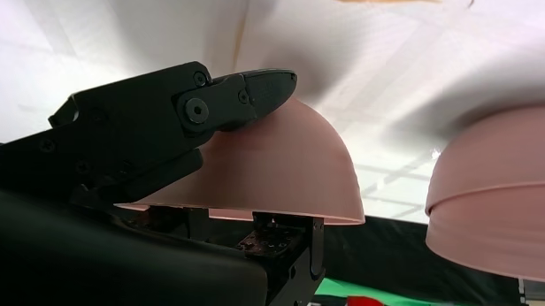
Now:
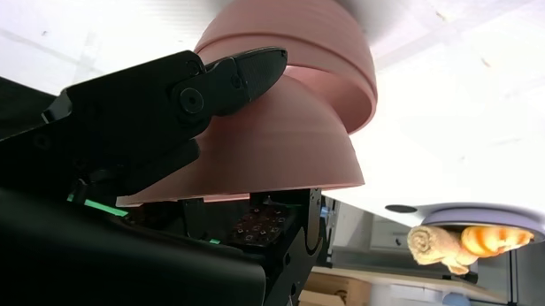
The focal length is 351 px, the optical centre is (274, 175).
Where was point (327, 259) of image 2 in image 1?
[520, 300]
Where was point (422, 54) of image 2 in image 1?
out of view
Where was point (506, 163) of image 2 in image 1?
out of view
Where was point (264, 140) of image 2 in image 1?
moved
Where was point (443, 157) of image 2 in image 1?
out of view
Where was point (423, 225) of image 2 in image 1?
out of view
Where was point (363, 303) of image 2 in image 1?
out of view
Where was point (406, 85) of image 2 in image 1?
out of view
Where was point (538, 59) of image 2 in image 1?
out of view
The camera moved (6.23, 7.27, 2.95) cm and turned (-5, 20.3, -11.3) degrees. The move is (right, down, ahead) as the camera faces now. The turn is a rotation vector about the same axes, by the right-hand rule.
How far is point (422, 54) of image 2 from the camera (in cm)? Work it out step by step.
Match in image 1: out of view, so can't triangulate
Estimated depth: about 25.5 cm
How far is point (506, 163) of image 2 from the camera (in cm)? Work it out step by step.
Match in image 1: out of view, so can't triangulate
Estimated depth: about 40.8 cm
